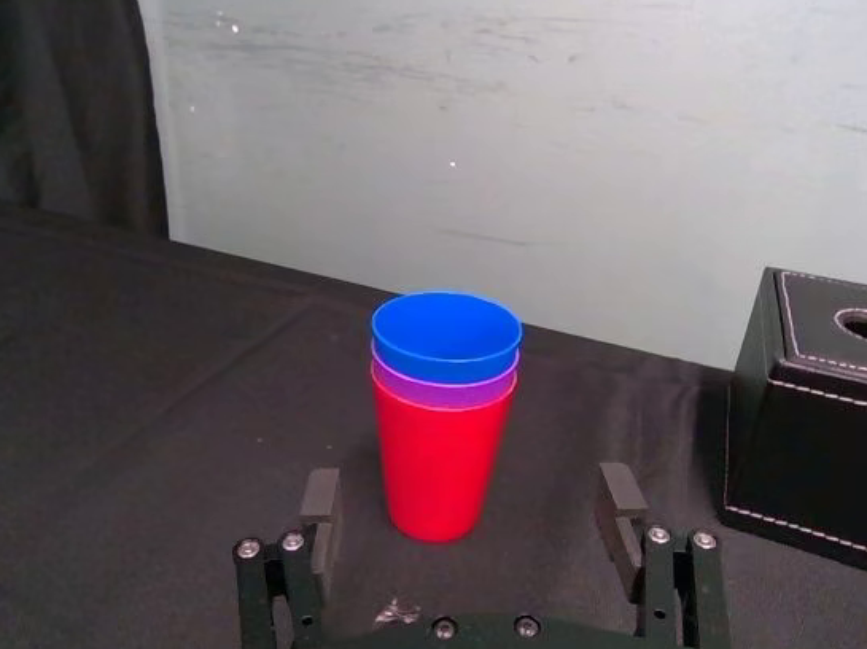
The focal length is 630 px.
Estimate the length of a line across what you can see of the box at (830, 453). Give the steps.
Actual size ≈ 14.5 cm
Edges: (826, 554), (839, 282)
Size in the image = sqrt((839 - 826)^2 + (554 - 282)^2) = 272 px
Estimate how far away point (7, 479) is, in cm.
31.0
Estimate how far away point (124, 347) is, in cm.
42.9
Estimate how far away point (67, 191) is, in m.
0.86
